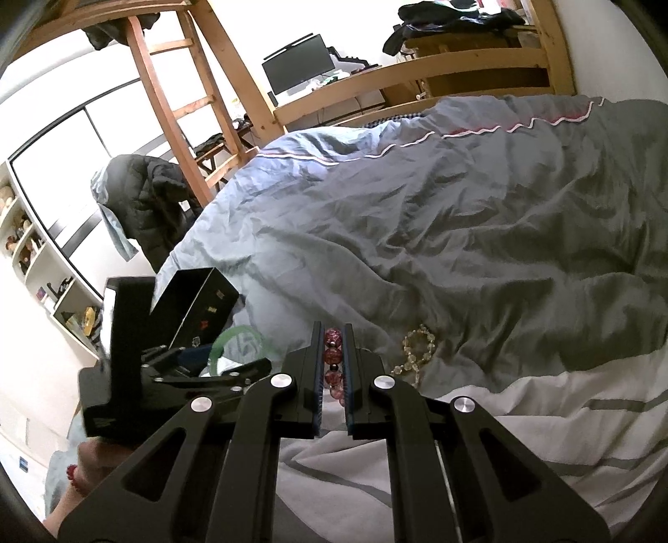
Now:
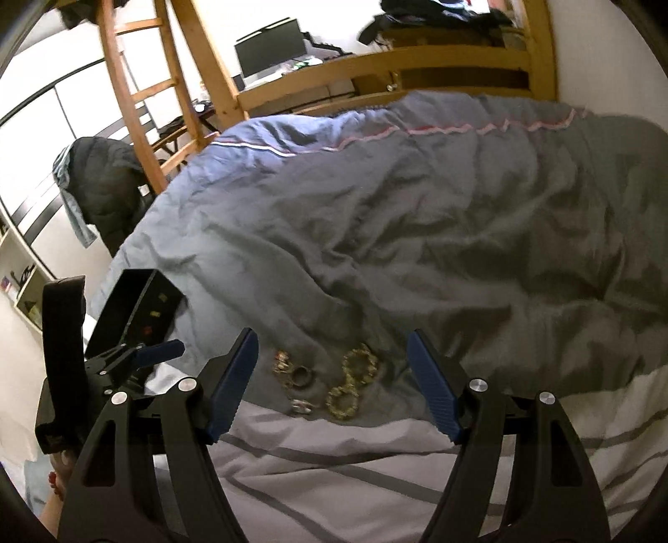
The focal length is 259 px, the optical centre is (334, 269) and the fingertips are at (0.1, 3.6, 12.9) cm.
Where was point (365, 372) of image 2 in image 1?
[424, 350]
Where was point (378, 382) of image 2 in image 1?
[437, 357]
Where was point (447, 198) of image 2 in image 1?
[486, 191]
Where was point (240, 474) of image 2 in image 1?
[300, 456]
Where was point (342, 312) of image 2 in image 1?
[401, 295]
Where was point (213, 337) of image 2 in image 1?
[272, 328]
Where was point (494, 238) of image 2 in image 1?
[531, 222]
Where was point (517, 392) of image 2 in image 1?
[564, 357]
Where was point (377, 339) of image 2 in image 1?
[435, 318]
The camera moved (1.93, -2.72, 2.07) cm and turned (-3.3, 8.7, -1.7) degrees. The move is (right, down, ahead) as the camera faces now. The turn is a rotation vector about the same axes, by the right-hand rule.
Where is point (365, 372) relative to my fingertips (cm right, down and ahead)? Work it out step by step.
Match in image 1: (424, 350)
Lens distortion: small
Without the rotation = (424, 350) rotated by (3.3, -8.7, 1.7) degrees = (379, 333)
Disparity in y = 333 - 372 = -39 px
Pixels from centre = 333 - 269 = 64 px
Depth = (focal length × move down - pixels from centre × move ahead) / disparity = (259 × (-2.72) - 64 × 2.07) / (-39) = (-704.48 - 132.48) / (-39) = -836.96 / (-39) = 21.5 cm
Right of the camera ≈ 2.7 cm
Down from the camera ≈ 9.0 cm
Offset = (right, down, depth) - fingertips = (2.7, 9.0, 21.5) - (0.1, 3.6, 12.9) = (2.6, 5.4, 8.6) cm
Between the fingers? no
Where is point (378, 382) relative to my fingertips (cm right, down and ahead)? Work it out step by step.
Match in image 1: (437, 357)
Lens distortion: large, but it has little effect on this depth
Without the rotation = (437, 357) rotated by (3.3, -8.7, 1.7) degrees = (390, 339)
Disparity in y = 339 - 382 = -43 px
Pixels from centre = 339 - 269 = 70 px
Depth = (focal length × move down - pixels from centre × move ahead) / disparity = (259 × (-2.72) - 70 × 2.07) / (-43) = (-704.48 - 144.9) / (-43) = -849.38 / (-43) = 19.8 cm
Right of the camera ≈ 3.6 cm
Down from the camera ≈ 9.3 cm
Offset = (right, down, depth) - fingertips = (3.6, 9.3, 19.8) - (0.1, 3.6, 12.9) = (3.5, 5.7, 6.9) cm
Between the fingers? no
